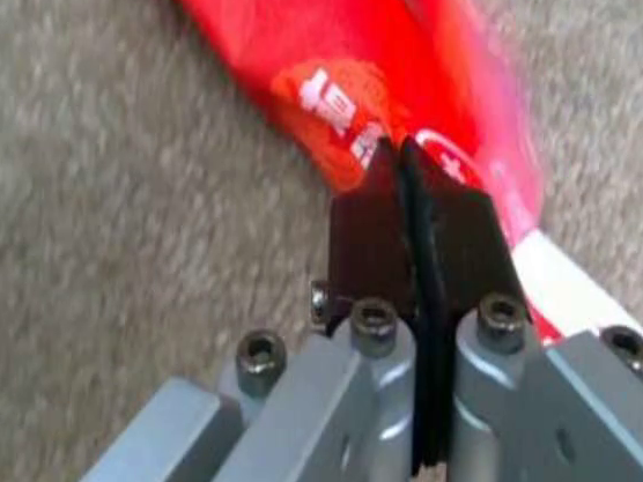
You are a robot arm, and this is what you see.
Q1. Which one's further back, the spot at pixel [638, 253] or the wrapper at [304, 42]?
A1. the spot at pixel [638, 253]

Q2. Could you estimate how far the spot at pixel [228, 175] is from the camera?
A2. around 0.154 m

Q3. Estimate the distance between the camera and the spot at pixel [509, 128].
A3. around 0.155 m

